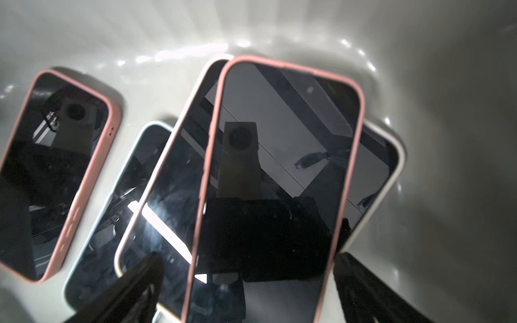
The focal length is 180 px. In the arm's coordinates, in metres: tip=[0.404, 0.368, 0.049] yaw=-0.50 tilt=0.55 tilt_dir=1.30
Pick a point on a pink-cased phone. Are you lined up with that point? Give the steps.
Pink-cased phone: at (50, 167)
Going straight down, the gripper lands at: (259, 243)
Error right in the image ≈ -0.160 m
Error up in the image ≈ 0.047 m
Image right, in the arm's axes = (cos(yaw), sin(yaw)) = (cos(-0.50), sin(-0.50)) = (0.878, -0.479)
Image up, in the arm's axes = (-sin(yaw), cos(yaw)) = (0.479, 0.878)
Move = error right * image right + error up * image up = -0.160 * (0.878, -0.479) + 0.047 * (0.479, 0.878) = (-0.118, 0.118) m
New position = tip + move = (0.404, 0.368) + (-0.118, 0.118) = (0.286, 0.486) m
Distance to move = sqrt((-0.118)^2 + 0.118^2) = 0.167 m
Lined up (within 0.02 m)? 0.167 >= 0.02, so no
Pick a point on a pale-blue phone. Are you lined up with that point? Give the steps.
Pale-blue phone: at (112, 209)
Going straight down, the gripper lands at: (259, 243)
Error right in the image ≈ -0.106 m
Error up in the image ≈ 0.019 m
Image right, in the arm's axes = (cos(yaw), sin(yaw)) = (cos(-0.50), sin(-0.50)) = (0.878, -0.479)
Image up, in the arm's axes = (-sin(yaw), cos(yaw)) = (0.479, 0.878)
Move = error right * image right + error up * image up = -0.106 * (0.878, -0.479) + 0.019 * (0.479, 0.878) = (-0.084, 0.067) m
New position = tip + move = (0.404, 0.368) + (-0.084, 0.067) = (0.320, 0.435) m
Distance to move = sqrt((-0.084)^2 + 0.067^2) = 0.107 m
Lined up (within 0.02 m)? 0.107 >= 0.02, so no
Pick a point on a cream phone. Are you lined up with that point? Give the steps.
Cream phone: at (167, 196)
Going straight down, the gripper lands at: (259, 243)
Error right in the image ≈ -0.057 m
Error up in the image ≈ 0.030 m
Image right, in the arm's axes = (cos(yaw), sin(yaw)) = (cos(-0.50), sin(-0.50)) = (0.878, -0.479)
Image up, in the arm's axes = (-sin(yaw), cos(yaw)) = (0.479, 0.878)
Move = error right * image right + error up * image up = -0.057 * (0.878, -0.479) + 0.030 * (0.479, 0.878) = (-0.036, 0.054) m
New position = tip + move = (0.404, 0.368) + (-0.036, 0.054) = (0.368, 0.422) m
Distance to move = sqrt((-0.036)^2 + 0.054^2) = 0.065 m
Lined up (within 0.02 m)? 0.065 >= 0.02, so no
